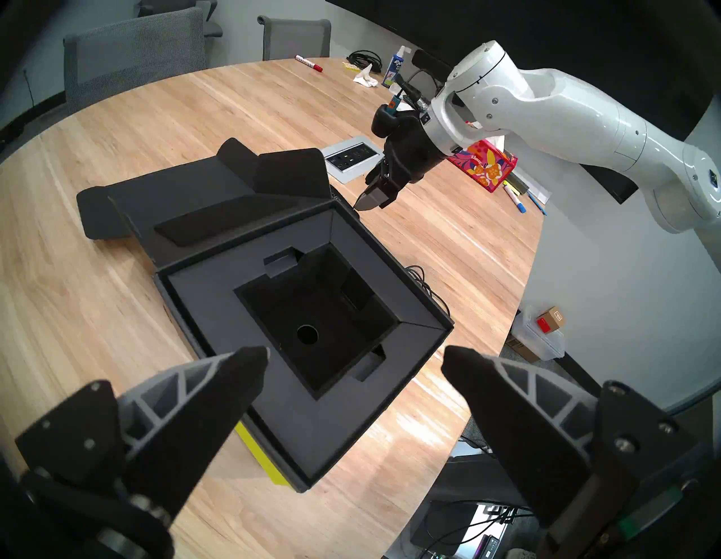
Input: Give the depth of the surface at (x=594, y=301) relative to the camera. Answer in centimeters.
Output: 133.9 cm.
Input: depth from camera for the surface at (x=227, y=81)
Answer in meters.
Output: 0.715 m.
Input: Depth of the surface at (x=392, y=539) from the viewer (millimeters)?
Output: 287 mm.
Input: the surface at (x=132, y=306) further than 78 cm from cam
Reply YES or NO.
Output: NO.
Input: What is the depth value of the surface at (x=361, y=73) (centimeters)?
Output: 106.1 cm.
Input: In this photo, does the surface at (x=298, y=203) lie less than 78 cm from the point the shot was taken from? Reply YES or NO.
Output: YES.
